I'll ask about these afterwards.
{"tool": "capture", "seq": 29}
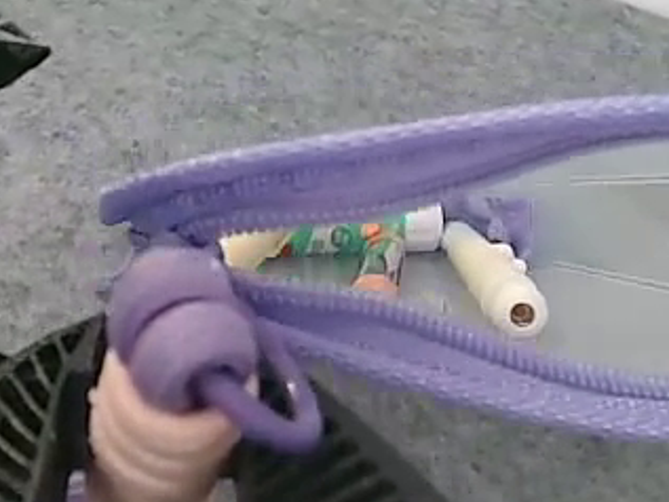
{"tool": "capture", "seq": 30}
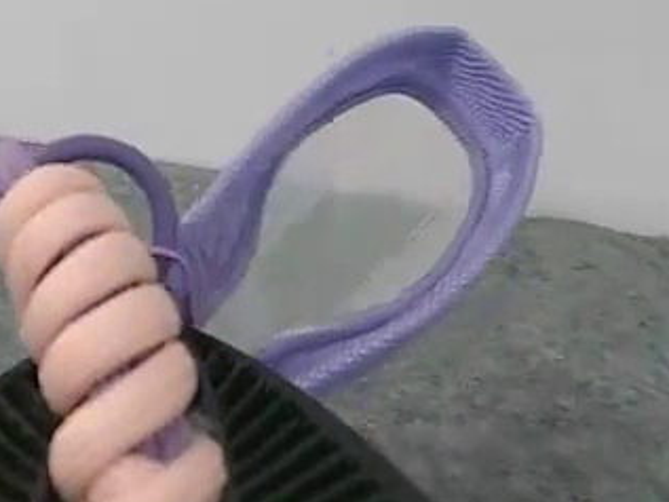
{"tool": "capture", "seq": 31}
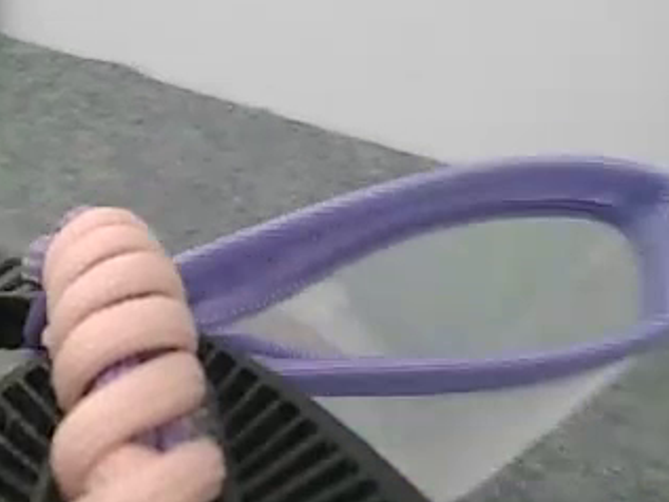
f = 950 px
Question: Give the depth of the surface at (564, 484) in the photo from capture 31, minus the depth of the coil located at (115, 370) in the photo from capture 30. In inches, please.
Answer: 11.3 inches

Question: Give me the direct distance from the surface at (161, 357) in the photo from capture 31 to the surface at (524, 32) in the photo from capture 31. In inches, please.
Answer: 17.8 inches

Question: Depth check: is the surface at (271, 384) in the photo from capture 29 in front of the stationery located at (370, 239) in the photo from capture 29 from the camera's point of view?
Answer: Yep

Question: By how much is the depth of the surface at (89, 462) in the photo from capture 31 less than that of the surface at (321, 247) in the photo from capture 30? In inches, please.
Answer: 14.9 inches

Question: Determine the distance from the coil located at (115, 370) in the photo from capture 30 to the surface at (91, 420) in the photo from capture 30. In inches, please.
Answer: 0.2 inches

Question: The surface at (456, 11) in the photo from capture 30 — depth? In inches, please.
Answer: 18.4 inches

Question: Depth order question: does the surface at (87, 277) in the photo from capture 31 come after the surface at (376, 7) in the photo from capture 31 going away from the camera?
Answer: Nope

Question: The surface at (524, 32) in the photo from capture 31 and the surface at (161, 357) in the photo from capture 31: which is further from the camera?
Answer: The surface at (524, 32) in the photo from capture 31

